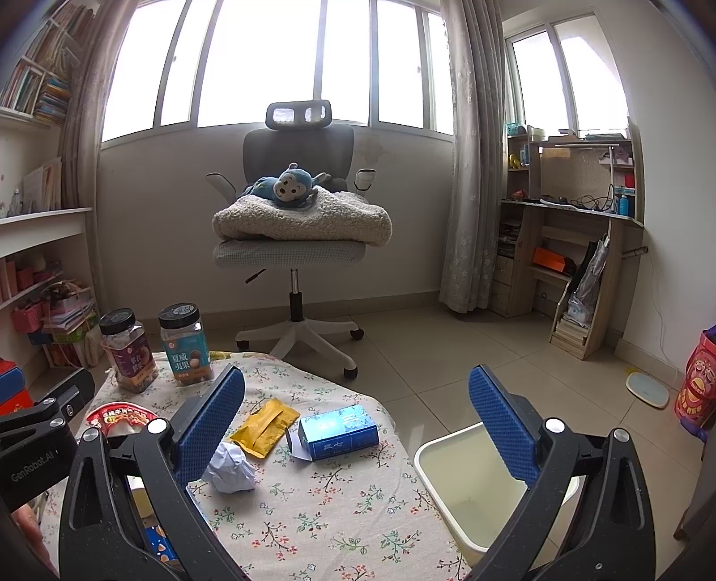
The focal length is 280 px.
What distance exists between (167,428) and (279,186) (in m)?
0.827

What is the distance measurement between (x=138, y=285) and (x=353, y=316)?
1.244m

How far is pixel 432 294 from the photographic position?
1735 mm

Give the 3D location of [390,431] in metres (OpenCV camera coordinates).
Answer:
(0.055, 0.234, 0.422)

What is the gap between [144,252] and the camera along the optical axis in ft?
3.654

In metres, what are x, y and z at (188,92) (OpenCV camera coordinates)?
(-0.903, -1.060, 0.962)

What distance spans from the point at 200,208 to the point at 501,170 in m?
1.666

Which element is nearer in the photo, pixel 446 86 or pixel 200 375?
pixel 200 375

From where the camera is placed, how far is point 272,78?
1111 mm

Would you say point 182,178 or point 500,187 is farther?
point 500,187

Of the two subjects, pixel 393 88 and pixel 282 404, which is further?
pixel 393 88

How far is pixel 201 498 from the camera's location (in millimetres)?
251

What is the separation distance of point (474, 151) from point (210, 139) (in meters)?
1.359

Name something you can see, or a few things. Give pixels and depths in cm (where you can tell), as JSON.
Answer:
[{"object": "blue box", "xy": [338, 431], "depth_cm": 37.0}, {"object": "white bin", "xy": [475, 487], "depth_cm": 38.7}, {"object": "desk", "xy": [603, 301]}]

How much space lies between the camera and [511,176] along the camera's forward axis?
5.418ft

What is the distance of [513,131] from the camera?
1.480 metres

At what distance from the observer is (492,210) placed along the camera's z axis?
1.398 m

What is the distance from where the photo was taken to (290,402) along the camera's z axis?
480 mm
